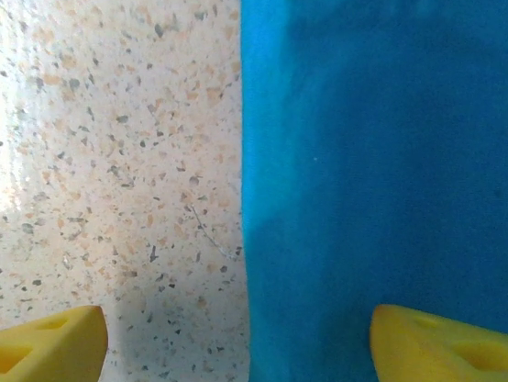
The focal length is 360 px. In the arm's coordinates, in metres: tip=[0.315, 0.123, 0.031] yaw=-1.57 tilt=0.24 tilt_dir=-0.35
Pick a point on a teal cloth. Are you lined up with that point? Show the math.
Teal cloth: pixel (384, 71)
Going straight down, the gripper lands at: (231, 281)
Error right in the picture ≈ 0.043 m
Error up in the picture ≈ 0.064 m
Picture right, in the arm's axes = (cos(yaw), sin(yaw)) = (cos(-1.57), sin(-1.57)) = (0.001, -1.000)
Picture up, in the arm's axes = (-sin(yaw), cos(yaw)) = (1.000, 0.001)
Move = error right × picture right + error up × picture up = 0.043 × (0.001, -1.000) + 0.064 × (1.000, 0.001) = (0.064, -0.043) m
Target = tip + move = (0.315, 0.123) + (0.064, -0.043) = (0.379, 0.080) m
Distance to move = √(0.064² + (-0.043)²) = 0.077 m
Lined up (within 0.02 m)? 0.077 ≥ 0.02, so no
